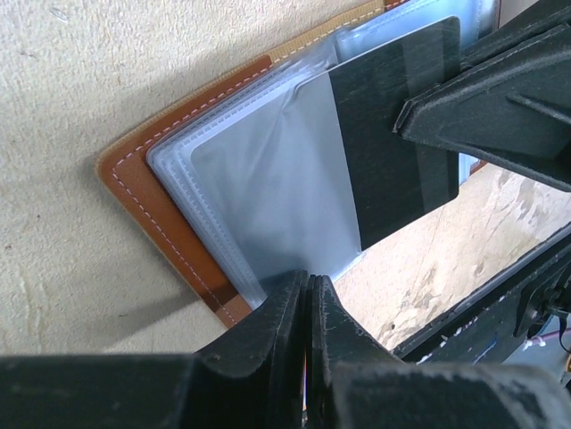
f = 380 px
1. i need the depth for point 377,148
Report lengths in centimeters. Answer in a sentence.
Looking through the camera, point 377,148 is about 13.4cm away.
2. Find the distance between point 44,307 and the camera. Report lengths in centimeters. Answer in a sentence.
Relative to the camera, point 44,307 sits at a depth of 11.7cm.
3. Find the depth of point 45,231. Report lengths in centimeters. Answer in a sentence.
The distance from the camera to point 45,231 is 10.9cm.
4. Please determine how far apart point 196,168 and point 377,148 are. Report lengths in centimeters. Answer in a sentence.
Point 196,168 and point 377,148 are 6.3cm apart.
5. what depth is point 536,105 at
Report lengths in centimeters. Answer in a sentence.
The image puts point 536,105 at a depth of 12.1cm.
